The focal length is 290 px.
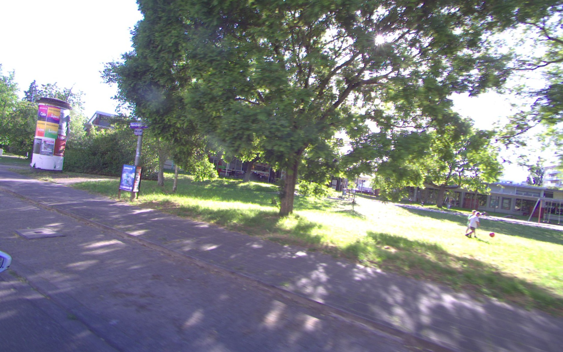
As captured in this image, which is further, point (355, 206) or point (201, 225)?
point (355, 206)

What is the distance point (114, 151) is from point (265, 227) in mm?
18260

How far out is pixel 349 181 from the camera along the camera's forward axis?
21.0 feet

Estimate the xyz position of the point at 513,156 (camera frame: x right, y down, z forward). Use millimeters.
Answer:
(7383, -856, 9261)

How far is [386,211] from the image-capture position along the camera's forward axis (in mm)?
23008

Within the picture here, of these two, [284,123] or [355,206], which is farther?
[355,206]

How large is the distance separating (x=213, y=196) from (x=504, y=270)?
13.9m

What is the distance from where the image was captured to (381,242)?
783 centimetres

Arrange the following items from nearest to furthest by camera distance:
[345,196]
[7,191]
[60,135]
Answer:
[7,191], [60,135], [345,196]

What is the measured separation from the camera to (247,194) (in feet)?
65.8

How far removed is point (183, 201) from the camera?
11158 mm

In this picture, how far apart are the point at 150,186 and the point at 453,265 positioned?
1505 cm

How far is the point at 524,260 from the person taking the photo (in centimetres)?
818

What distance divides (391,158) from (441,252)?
3.73 metres

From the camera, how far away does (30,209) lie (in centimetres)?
782

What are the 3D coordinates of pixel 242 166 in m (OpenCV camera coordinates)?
(-5.63, -2.26, 39.94)

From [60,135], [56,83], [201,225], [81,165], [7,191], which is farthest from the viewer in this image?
[56,83]

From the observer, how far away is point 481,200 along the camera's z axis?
47.6m

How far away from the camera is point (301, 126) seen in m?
5.69

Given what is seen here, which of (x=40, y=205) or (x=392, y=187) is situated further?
(x=392, y=187)

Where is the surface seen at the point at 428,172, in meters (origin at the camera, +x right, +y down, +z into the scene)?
(5.82, -0.45, 11.52)

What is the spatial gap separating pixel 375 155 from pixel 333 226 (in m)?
4.31

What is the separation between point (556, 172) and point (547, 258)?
631 cm
